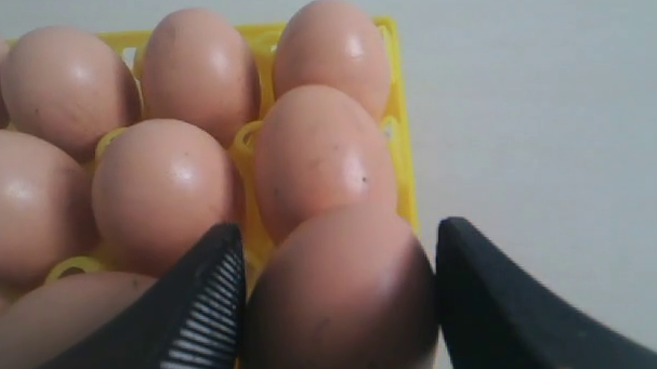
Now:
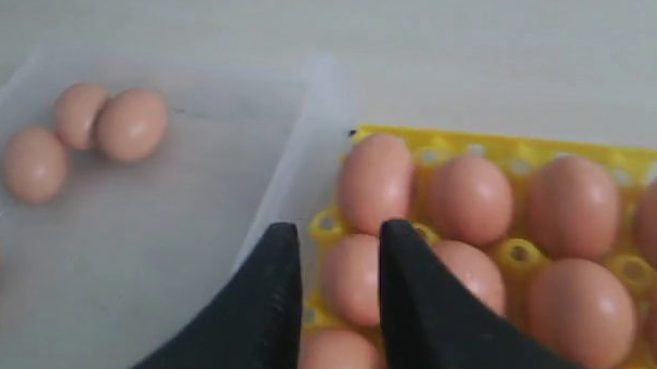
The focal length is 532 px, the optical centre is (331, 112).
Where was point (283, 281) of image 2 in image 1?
on the gripper
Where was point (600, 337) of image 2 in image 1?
[173, 214]
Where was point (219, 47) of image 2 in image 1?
out of view
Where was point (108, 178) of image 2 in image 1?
out of view
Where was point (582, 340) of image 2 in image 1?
[151, 225]
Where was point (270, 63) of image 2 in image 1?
out of view
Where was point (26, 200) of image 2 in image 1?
out of view
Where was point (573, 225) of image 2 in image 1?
[185, 95]
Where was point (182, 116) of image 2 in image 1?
out of view
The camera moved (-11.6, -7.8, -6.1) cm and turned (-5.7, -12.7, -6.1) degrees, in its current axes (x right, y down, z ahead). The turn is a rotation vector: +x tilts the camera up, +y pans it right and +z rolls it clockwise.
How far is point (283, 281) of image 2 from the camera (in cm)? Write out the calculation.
Match in image 1: it moves with the camera, so can't triangulate
Depth by eye ~ 9.0 cm
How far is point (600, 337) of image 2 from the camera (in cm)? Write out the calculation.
Match in image 1: (173, 214)
Lens distortion: small
With the camera's turn undone = (173, 214) rotated by (5.7, 12.7, 6.1) degrees = (290, 147)
Shift in x = 290 - 600 = -310 px
Pixels from centre = 290 - 331 = -41 px
Depth = (focal length * move right - pixels from centre * move ahead) / shift = (532 * (-11.6) - (-41) * (-6.1)) / (-310) = (-6171.2 - 250.1) / (-310) = -6421.3 / (-310) = 20.7 cm
